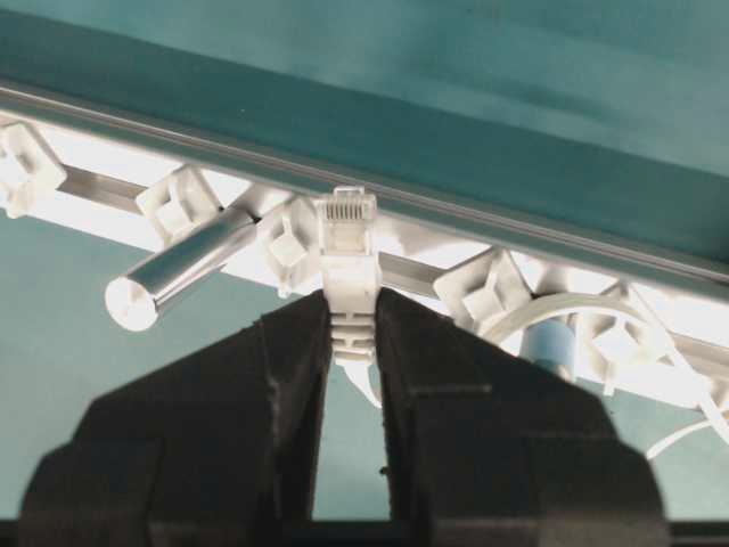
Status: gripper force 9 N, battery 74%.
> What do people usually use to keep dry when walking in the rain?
An umbrella or raincoat.
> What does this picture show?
Dark gripper fingers hold a clear and white cable plug in front of a bright rail fitted with white clips, a shiny metal cylinder and a white cable, with teal surfaces around it.
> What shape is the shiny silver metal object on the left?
A cylinder.
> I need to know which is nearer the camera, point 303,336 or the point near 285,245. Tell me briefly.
Point 303,336 is closest.
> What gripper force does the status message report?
The gripper force is 9 N.
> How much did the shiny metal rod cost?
Can't tell from the photo.
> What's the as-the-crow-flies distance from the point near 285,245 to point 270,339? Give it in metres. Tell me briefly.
Approximately 0.081 m.
